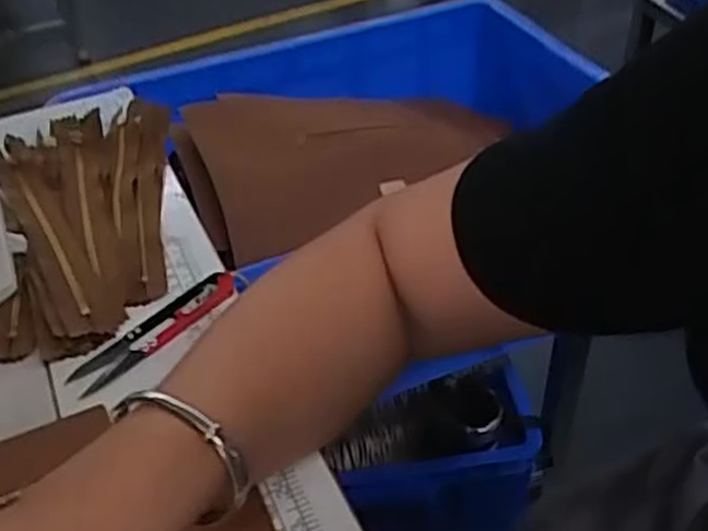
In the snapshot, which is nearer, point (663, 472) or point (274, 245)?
point (663, 472)

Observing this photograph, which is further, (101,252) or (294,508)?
(101,252)

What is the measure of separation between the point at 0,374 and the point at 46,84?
1.69 m

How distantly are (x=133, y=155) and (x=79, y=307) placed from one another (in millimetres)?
156

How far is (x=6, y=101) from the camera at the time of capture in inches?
73.04

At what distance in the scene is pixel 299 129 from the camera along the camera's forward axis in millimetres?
738

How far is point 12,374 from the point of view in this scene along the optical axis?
0.42 meters

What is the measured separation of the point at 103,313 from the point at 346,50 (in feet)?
1.73

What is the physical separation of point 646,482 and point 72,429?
1.183ft

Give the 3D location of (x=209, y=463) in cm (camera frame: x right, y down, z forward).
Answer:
(-5.2, 7.1, 28.4)

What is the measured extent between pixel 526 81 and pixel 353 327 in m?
0.60

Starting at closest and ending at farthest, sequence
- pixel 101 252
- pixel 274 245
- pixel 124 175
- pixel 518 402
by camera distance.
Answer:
pixel 101 252, pixel 124 175, pixel 274 245, pixel 518 402

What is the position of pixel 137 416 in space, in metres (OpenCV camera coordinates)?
(-0.080, 0.056, 0.294)

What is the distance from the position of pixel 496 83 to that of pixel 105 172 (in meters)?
0.49

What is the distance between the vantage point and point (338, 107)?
0.77m

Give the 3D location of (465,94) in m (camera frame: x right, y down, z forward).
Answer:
(0.158, -0.241, 1.129)

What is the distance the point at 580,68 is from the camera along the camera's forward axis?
0.90 m

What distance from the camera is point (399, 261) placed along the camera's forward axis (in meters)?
0.37

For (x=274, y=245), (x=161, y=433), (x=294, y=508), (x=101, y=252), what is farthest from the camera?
(x=274, y=245)

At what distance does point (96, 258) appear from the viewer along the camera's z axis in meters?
0.48

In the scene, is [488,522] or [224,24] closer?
[488,522]

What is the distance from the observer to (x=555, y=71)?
0.89m

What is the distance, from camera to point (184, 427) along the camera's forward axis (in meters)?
0.29
